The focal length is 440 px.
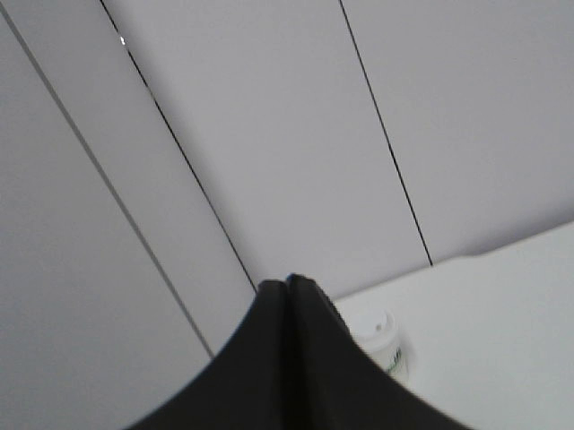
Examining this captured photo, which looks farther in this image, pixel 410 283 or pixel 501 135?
pixel 410 283

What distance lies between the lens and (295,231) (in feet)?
3.330

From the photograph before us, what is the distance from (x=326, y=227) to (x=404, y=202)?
0.596 ft

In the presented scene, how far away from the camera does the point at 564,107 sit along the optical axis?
2.978ft

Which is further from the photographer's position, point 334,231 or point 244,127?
point 334,231

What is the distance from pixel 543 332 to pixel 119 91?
2.770 ft

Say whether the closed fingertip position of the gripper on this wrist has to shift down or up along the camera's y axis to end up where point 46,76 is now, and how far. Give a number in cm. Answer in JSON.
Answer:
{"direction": "up", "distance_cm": 19.5}

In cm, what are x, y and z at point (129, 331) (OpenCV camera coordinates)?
(-21.1, 18.3, 60.3)

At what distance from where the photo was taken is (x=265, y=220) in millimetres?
1006

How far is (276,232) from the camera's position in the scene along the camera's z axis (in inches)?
40.07

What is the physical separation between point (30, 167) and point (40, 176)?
0.017m

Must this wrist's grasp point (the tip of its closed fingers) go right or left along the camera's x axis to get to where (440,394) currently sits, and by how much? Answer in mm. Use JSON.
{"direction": "right", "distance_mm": 255}

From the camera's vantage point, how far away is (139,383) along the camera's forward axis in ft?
1.928

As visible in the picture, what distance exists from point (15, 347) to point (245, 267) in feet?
2.120

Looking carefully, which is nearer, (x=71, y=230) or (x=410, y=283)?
(x=71, y=230)

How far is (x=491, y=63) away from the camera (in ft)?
2.835

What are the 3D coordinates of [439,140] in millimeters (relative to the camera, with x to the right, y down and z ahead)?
(322, -115, 926)

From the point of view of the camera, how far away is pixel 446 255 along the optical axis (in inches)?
40.81

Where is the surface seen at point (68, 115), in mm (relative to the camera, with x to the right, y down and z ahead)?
(-308, -115, 635)

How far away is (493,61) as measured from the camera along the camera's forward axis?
0.863 meters

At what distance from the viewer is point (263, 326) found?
0.091 metres

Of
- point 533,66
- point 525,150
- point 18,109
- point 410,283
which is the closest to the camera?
point 18,109

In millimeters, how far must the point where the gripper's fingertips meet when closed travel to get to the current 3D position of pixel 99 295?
516

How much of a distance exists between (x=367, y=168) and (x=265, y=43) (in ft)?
1.090

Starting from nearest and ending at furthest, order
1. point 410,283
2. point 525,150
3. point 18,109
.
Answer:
point 18,109, point 525,150, point 410,283

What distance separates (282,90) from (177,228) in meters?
0.342

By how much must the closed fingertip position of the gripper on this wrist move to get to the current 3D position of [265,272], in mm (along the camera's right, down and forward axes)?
(-49, 154, 942)
